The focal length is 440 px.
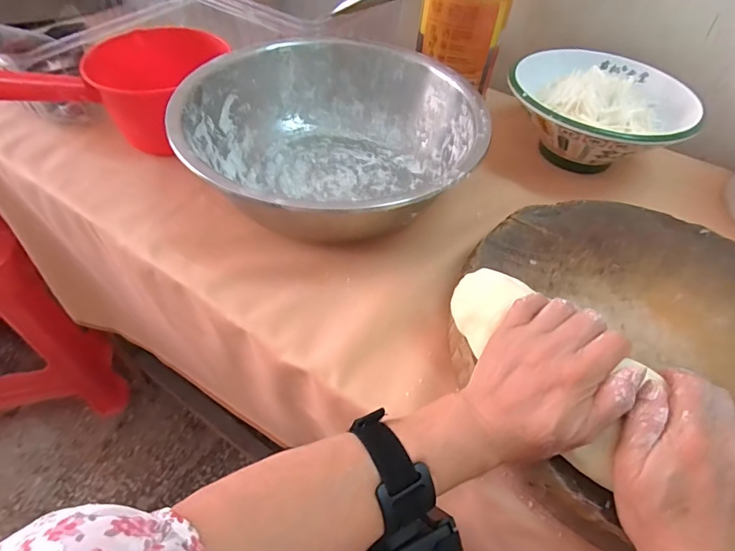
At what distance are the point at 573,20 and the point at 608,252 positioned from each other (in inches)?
17.16

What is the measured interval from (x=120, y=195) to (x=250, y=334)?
0.877 feet

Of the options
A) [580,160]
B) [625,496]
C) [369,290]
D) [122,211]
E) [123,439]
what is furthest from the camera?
[123,439]

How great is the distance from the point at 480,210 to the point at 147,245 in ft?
1.268

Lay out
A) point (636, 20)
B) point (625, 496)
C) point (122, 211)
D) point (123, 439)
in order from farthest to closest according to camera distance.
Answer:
1. point (123, 439)
2. point (636, 20)
3. point (122, 211)
4. point (625, 496)

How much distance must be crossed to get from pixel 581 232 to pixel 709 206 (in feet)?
0.843

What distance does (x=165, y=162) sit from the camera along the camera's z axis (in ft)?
1.920

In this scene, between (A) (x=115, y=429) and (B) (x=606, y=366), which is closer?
(B) (x=606, y=366)

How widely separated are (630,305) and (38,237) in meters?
0.792

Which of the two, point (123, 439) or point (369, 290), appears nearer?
point (369, 290)

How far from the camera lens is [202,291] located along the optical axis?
44.8cm

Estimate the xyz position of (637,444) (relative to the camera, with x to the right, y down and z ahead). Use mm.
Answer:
(163, 102, 266)

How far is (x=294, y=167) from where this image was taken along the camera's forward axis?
0.582m

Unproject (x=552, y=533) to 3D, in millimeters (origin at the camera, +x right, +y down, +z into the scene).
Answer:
(134, 187, 319)

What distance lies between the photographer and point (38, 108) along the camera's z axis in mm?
594

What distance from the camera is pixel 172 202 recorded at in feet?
1.730

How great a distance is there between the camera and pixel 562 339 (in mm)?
296

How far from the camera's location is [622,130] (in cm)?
53.6

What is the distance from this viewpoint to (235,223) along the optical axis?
1.709 feet

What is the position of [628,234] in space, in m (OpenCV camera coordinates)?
(0.282, -0.045, 0.475)

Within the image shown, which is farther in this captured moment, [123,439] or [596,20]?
[123,439]

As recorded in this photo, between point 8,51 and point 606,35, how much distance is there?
0.798 metres

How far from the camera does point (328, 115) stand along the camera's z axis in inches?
25.32
